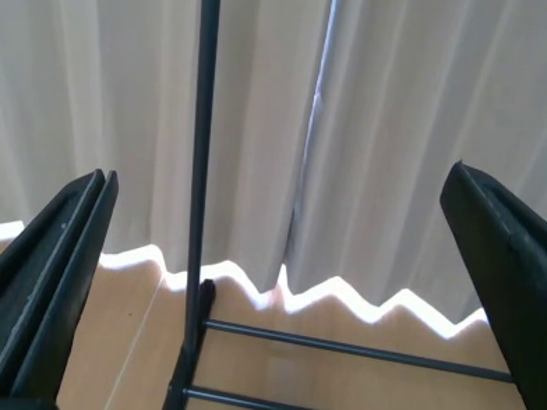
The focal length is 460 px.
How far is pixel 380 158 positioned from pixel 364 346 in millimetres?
407

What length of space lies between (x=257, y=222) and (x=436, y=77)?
44.4 cm

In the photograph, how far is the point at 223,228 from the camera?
3.383 ft

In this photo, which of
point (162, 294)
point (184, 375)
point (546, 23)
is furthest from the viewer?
point (162, 294)

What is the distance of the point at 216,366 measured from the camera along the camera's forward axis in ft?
2.974

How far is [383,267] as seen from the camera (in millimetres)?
1004

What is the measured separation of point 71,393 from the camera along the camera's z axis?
0.817 m

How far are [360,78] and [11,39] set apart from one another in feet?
2.072

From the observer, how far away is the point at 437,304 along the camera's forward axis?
105.2cm

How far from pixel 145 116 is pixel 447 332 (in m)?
0.803

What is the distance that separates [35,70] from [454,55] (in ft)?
2.443

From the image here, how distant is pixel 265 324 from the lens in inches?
40.16

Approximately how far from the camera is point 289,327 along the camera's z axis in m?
1.020

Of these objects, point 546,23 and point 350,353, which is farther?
point 350,353

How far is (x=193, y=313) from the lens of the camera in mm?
814

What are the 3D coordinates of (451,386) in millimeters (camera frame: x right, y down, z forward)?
(352, 362, 941)

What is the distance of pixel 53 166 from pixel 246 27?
1.735 feet

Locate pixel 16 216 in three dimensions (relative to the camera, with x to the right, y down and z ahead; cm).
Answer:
(-61.9, 2.8, 106.5)

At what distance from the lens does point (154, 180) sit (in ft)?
3.213

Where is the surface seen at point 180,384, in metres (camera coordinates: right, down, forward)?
(-0.170, 0.325, 0.830)

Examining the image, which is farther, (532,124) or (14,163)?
(14,163)

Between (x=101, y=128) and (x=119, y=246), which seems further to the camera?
(x=119, y=246)

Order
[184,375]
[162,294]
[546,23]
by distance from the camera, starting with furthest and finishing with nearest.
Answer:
[162,294] > [184,375] > [546,23]
